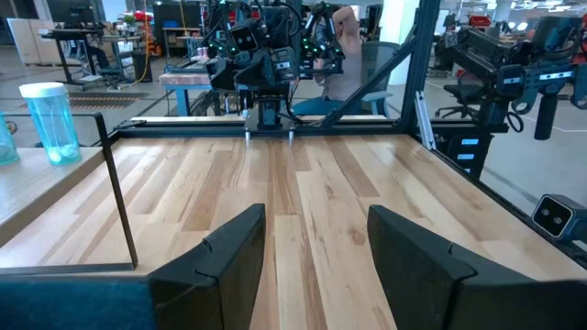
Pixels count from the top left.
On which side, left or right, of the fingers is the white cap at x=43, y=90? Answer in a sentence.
In this image, the white cap at x=43, y=90 sits on the gripper's left.
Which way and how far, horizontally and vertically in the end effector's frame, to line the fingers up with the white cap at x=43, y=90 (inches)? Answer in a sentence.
The sideways and vertical offset from the gripper's axis to the white cap at x=43, y=90 is 7.8 in left and 1.4 in up.
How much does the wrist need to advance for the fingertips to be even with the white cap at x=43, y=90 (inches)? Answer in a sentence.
The white cap at x=43, y=90 lies ahead of the gripper tips, along the gripper axis, by 5.1 in.
